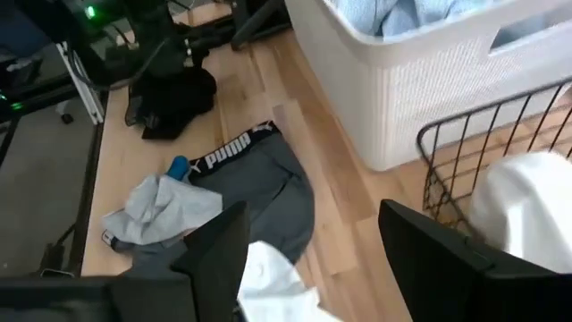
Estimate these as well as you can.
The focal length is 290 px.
Query: How far in the gripper's pointing direction does the cloth at [251, 171] lie beyond the fingertips? Round it.
Result: 28 centimeters
Query: lateral delta fingertips to the black waistband at [206, 165]
Round it.
Result: 14 centimeters left
Query: What lateral offset do the fingertips have to make up to be aligned with the cloth at [251, 171]? Round it.
Result: 7 centimeters left
